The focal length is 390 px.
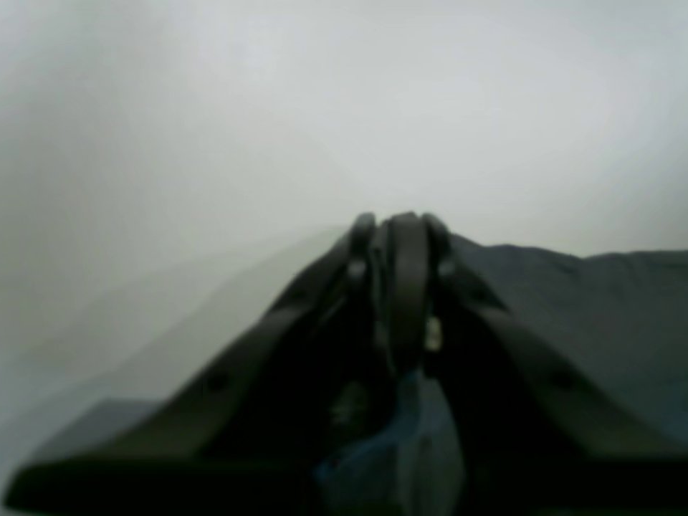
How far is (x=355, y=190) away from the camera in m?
0.123

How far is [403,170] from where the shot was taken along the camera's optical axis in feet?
0.417

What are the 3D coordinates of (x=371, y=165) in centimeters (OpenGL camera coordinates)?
(0.9, 2.9, -12.4)

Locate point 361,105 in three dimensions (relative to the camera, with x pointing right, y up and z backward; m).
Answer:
(0.006, 0.047, -0.120)

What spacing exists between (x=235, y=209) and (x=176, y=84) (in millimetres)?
34

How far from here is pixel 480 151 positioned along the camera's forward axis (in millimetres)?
136

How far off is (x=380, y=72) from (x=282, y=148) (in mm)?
40

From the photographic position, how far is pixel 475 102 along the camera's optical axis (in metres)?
0.132

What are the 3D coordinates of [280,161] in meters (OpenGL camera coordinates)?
(-0.018, 0.028, -0.115)

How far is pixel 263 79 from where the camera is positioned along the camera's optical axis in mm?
112

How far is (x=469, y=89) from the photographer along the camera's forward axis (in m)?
0.131

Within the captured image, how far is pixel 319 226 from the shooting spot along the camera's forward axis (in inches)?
4.76

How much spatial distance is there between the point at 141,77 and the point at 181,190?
0.029 metres

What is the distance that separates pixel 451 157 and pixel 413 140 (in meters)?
0.016

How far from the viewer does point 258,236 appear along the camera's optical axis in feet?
0.380

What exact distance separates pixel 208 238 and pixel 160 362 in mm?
36

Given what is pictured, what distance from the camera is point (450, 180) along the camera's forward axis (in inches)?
5.25
